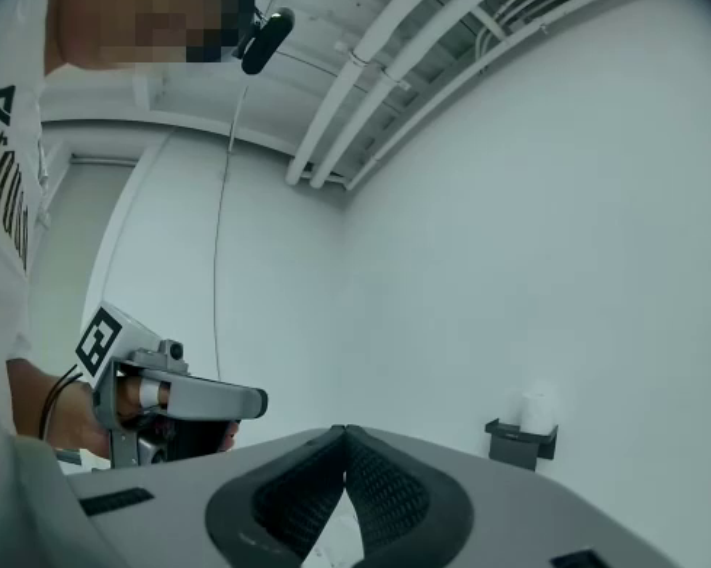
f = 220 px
Please report the distance between the lens and pixel (441,375).
A: 19cm
B: 76cm
C: 38cm
Answer: B
How far does the camera sit from pixel (295,128)?
A: 64cm
B: 30cm
C: 136cm
Answer: C
dist pixel (356,192) to pixel (242,307)?
A: 278cm
B: 73cm
C: 114cm
D: 178cm
Answer: C
how far away is pixel (412,289) from the camera in this shot
A: 387cm
B: 195cm
C: 98cm
Answer: C
Could you figure out which of pixel (499,297) and pixel (242,307) is farther away?
A: pixel (499,297)
B: pixel (242,307)
Answer: B
What's the front-to-back distance from pixel (495,150) to pixel (356,192), relative to the camera?
A: 88cm
B: 44cm
Answer: A
